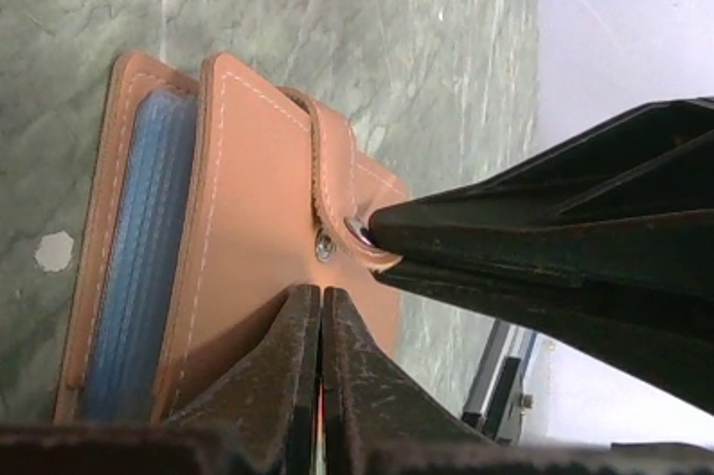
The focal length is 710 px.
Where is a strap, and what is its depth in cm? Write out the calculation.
Location: (335, 144)
Endpoints: (305, 94), (370, 268)
Span in the image = √((370 − 305)² + (268 − 94)²) = 186 px
Actual span ≈ 4.1 cm
Depth = focal length × actual span / span in the image = 710 × 4.1 / 186 = 15.7 cm
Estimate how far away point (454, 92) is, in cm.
32.3
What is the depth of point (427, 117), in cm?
28.7
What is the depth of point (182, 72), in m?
0.139
